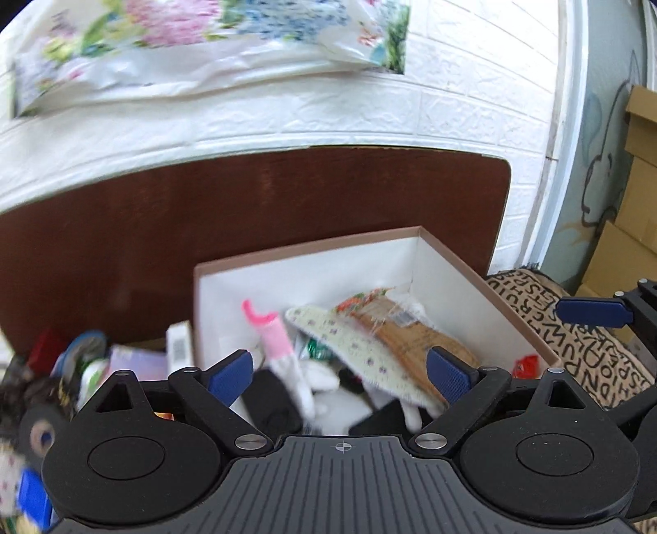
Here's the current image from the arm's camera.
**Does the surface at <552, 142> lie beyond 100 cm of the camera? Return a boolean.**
false

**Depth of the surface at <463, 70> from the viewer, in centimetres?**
36.0 cm

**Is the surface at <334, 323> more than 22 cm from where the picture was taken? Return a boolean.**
true

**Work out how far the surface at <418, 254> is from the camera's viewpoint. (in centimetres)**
42.6 cm

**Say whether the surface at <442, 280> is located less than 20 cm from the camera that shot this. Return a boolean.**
false

